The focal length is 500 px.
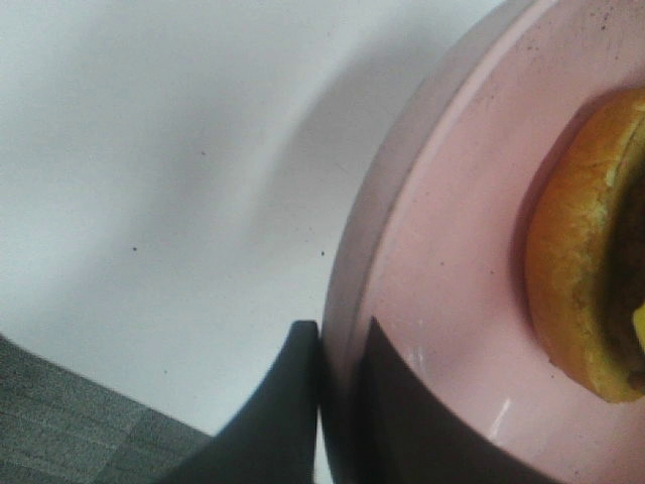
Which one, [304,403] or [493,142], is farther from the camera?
[493,142]

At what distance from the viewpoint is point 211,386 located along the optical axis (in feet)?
0.740

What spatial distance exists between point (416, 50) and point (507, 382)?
154mm

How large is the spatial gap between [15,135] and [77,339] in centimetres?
7.6

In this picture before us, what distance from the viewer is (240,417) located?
73 mm

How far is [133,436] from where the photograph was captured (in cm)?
21.1

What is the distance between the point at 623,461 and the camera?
6.54 inches

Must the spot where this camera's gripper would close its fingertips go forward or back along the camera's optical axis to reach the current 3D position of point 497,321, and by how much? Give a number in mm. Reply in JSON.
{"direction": "forward", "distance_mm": 26}

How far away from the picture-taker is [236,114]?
7.74 inches

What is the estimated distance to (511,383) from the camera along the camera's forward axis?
15.2 cm

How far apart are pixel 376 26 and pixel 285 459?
0.197 metres

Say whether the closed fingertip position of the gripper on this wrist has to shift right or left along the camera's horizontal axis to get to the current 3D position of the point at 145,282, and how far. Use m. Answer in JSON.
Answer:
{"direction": "left", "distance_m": 0.069}

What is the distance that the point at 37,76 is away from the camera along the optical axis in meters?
0.158

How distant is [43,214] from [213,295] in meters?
0.072

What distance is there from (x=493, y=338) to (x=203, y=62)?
13.6cm

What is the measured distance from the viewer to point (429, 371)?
0.137 meters

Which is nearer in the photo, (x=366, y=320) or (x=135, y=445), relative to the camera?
(x=366, y=320)

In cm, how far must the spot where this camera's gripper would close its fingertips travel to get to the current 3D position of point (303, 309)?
12.3

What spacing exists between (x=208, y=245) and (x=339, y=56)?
0.096 meters

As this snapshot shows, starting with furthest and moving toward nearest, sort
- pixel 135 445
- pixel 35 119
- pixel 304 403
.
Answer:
pixel 135 445, pixel 35 119, pixel 304 403

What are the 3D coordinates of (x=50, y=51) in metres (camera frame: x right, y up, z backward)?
(-0.084, 0.053, -0.158)

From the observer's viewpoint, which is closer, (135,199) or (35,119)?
(35,119)

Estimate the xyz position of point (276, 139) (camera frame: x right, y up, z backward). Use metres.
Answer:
(-0.019, 0.035, -0.209)

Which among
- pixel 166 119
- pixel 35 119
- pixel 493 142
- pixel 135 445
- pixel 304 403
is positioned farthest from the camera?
pixel 135 445

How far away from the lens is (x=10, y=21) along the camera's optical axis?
0.151 m

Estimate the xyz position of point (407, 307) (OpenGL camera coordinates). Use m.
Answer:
(0.022, -0.021, -0.129)

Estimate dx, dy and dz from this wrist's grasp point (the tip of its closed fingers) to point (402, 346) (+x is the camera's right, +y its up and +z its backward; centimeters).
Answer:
(2.1, -0.1, -1.0)
